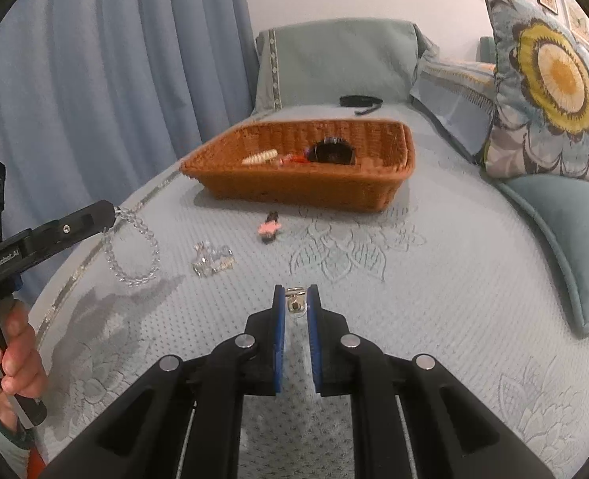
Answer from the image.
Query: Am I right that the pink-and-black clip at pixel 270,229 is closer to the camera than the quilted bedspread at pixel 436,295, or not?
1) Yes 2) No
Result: 2)
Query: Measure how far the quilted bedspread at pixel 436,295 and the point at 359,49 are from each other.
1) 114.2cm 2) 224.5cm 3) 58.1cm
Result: 1)
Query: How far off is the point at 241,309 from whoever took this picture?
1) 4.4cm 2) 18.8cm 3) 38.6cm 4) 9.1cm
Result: 2)
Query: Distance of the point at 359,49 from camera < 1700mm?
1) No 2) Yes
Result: 2)
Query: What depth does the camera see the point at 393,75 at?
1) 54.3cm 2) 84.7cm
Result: 2)
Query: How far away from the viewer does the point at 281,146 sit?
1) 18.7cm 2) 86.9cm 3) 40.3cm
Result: 3)
